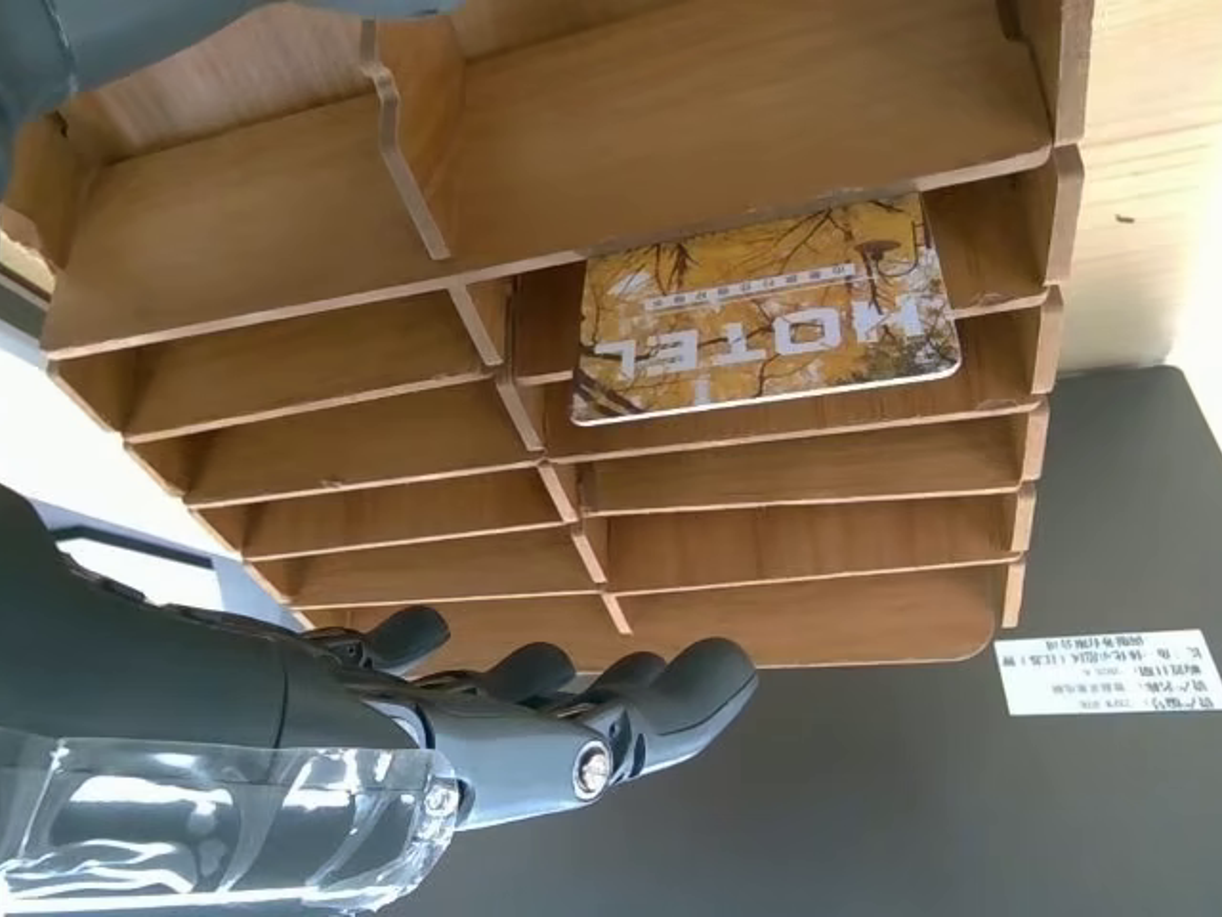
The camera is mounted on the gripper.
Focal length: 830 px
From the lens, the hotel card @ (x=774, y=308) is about 119 millimetres away.
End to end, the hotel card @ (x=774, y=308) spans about 52 millimetres.
